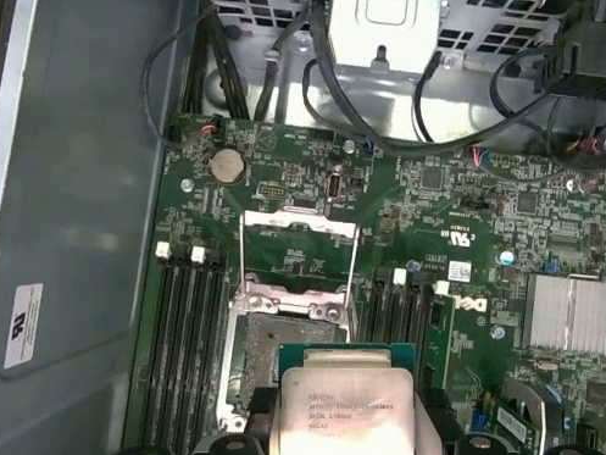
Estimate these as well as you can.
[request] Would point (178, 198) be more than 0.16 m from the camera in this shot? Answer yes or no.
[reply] Yes.
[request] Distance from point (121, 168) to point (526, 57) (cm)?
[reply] 25.0 cm.
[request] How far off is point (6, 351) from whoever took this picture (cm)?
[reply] 17.7 cm.
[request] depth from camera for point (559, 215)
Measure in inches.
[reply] 11.1 in.
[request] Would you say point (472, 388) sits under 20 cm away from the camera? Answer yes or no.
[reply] No.
